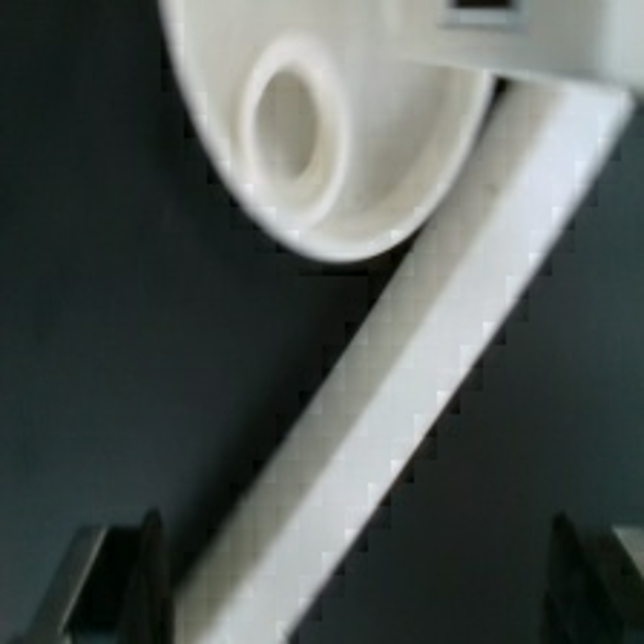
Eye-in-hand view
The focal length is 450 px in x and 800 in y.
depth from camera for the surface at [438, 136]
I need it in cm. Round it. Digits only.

15

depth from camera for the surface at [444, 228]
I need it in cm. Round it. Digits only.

16

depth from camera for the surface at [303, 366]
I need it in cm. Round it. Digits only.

18

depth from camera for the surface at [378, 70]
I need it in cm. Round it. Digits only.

15

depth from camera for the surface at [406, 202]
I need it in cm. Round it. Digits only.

15

